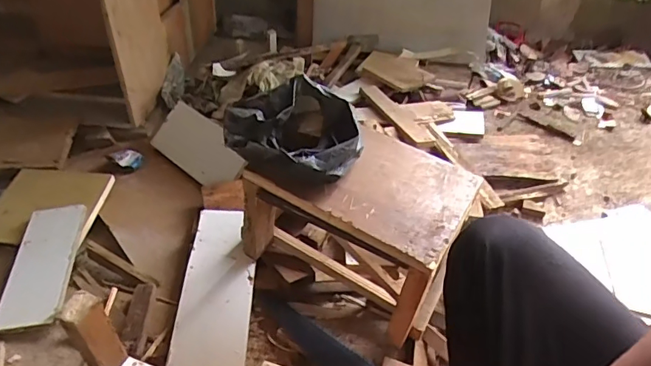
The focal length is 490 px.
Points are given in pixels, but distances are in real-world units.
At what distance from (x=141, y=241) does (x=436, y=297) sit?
22.95 inches

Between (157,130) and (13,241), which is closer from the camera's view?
(13,241)

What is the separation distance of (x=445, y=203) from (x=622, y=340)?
0.316 m

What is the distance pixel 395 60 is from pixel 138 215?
90.4 centimetres

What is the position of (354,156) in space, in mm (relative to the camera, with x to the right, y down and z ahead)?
(44, -41, 747)

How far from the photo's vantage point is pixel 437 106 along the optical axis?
4.550 feet

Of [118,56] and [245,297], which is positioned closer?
[245,297]

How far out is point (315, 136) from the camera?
0.848m

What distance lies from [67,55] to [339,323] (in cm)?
109.6

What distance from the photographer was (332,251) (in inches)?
38.12

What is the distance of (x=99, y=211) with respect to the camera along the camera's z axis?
1002 mm

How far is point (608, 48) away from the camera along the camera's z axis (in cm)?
190.3

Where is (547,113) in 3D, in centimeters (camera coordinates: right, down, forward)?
(69.4, -21.7, 152.8)

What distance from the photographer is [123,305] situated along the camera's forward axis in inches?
33.28

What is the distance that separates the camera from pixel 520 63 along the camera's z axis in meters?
1.692

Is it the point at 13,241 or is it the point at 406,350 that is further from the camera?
the point at 13,241

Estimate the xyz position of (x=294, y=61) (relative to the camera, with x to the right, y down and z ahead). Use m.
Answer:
(-0.086, -0.338, 1.351)

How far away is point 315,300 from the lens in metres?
0.882

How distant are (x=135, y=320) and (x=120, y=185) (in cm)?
39.3

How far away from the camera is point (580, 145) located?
55.30 inches

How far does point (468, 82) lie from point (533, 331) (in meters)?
1.177

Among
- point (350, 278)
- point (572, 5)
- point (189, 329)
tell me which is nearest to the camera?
point (189, 329)

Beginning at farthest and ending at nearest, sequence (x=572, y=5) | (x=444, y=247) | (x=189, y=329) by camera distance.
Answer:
(x=572, y=5) > (x=189, y=329) > (x=444, y=247)
